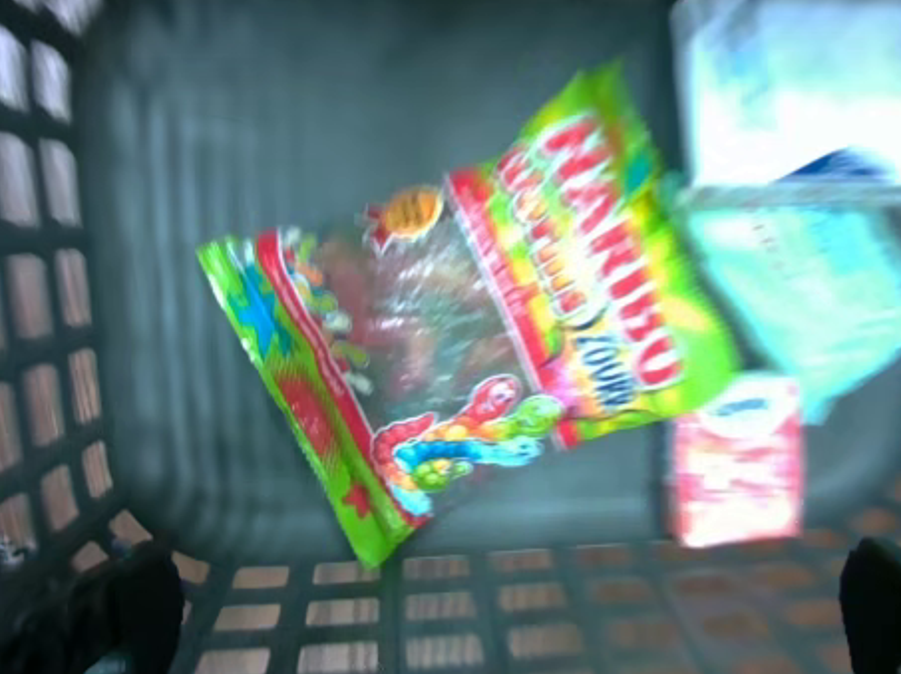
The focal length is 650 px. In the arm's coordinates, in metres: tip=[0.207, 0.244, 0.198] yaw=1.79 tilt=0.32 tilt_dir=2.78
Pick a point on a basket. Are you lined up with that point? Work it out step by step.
Basket: at (126, 124)
Spot straight below the gripper: (438, 360)
Offset right in the image: about -0.110 m
Offset up in the image: about 0.086 m
Image right, in the arm's axes = (cos(yaw), sin(yaw)) = (cos(1.79), sin(1.79)) = (-0.217, 0.976)
Image up, in the arm's axes = (-sin(yaw), cos(yaw)) = (-0.976, -0.217)
Move = offset right * image right + offset up * image up = -0.110 * (-0.217, 0.976) + 0.086 * (-0.976, -0.217) = (-0.060, -0.126) m
Target = tip + move = (0.207, 0.244) + (-0.060, -0.126) = (0.147, 0.118) m
Distance to move = sqrt((-0.060)^2 + (-0.126)^2) = 0.140 m
Lined up (within 0.02 m)? 0.140 >= 0.02, so no
